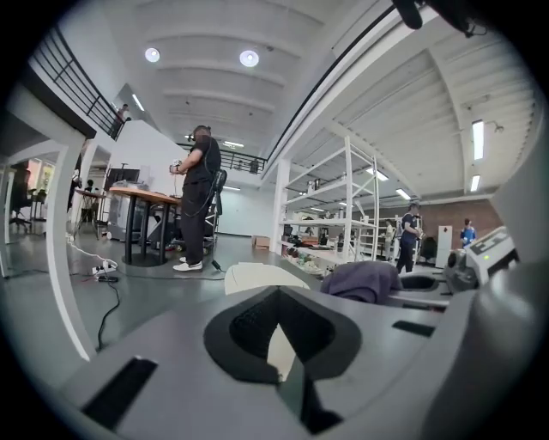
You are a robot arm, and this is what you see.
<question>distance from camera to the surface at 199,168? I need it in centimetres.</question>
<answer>115.6cm</answer>
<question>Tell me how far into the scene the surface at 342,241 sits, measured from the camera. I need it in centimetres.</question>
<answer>181.6cm</answer>
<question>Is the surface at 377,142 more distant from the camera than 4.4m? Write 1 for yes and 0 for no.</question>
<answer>0</answer>
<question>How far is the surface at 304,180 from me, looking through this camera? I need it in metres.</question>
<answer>2.450m</answer>
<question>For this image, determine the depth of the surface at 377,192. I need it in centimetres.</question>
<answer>140.5cm</answer>
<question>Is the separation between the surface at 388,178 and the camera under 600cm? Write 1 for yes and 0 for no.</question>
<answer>1</answer>
